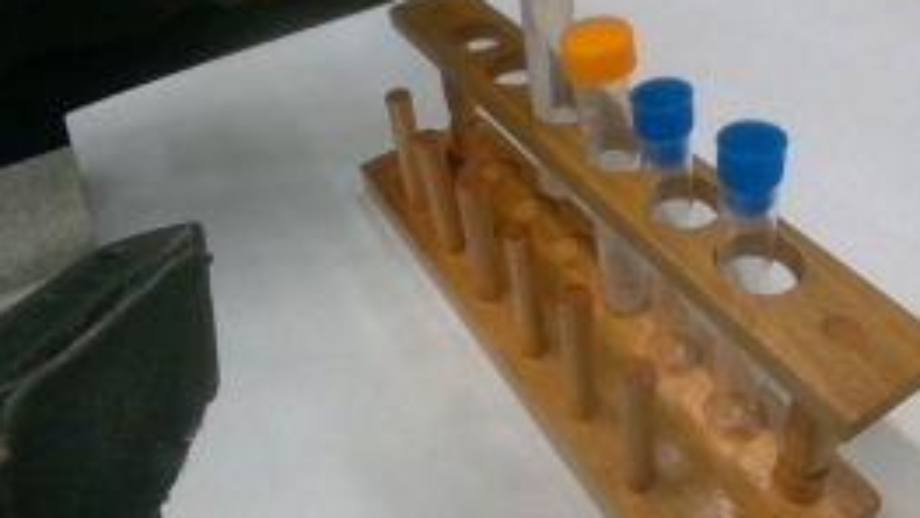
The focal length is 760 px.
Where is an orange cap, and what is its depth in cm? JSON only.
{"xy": [596, 43], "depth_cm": 20.8}
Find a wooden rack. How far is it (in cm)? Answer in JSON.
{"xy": [732, 509], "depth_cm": 22.1}
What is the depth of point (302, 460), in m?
0.263
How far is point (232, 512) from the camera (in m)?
0.251
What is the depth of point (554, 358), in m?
0.267
